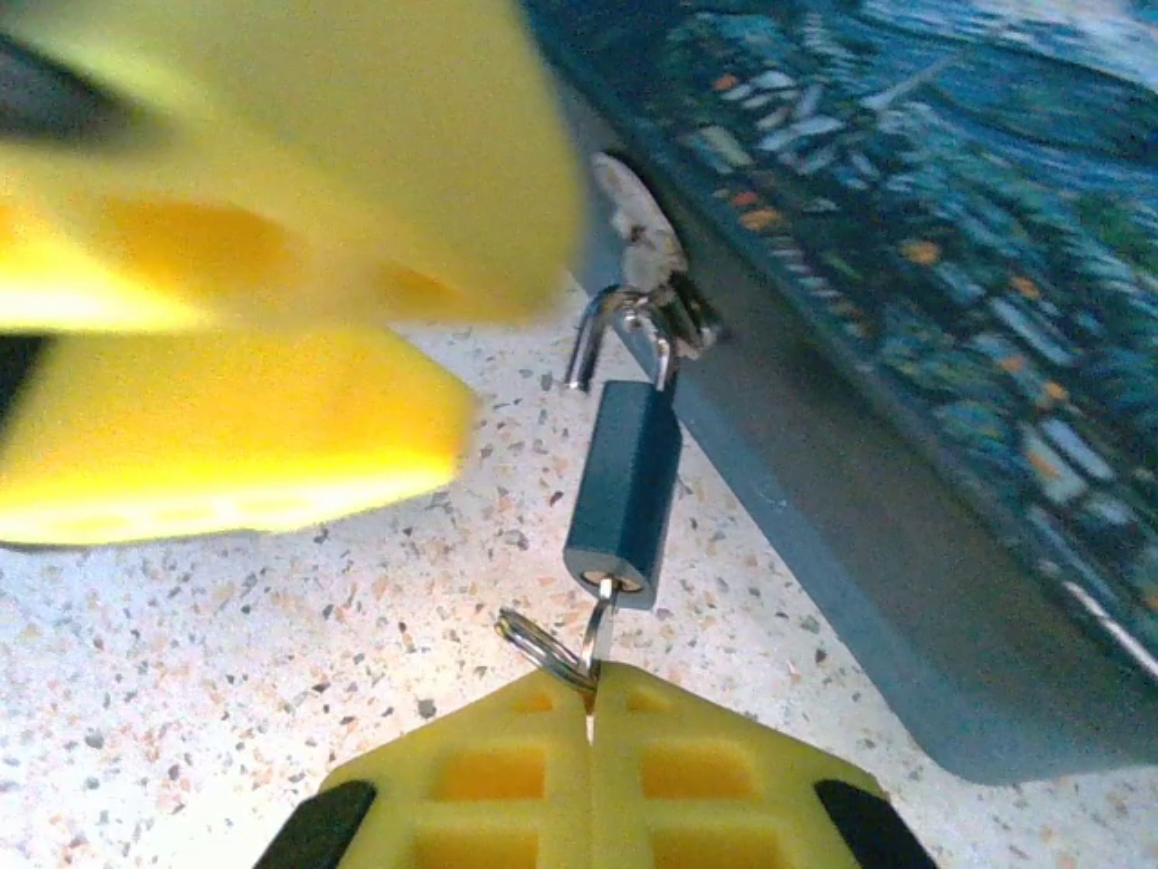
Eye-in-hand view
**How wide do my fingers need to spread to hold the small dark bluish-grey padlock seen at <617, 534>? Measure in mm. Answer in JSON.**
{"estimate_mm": 12}

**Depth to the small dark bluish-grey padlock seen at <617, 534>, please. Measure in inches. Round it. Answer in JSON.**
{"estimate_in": 3}

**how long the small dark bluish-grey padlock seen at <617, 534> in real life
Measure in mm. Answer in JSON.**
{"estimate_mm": 26}

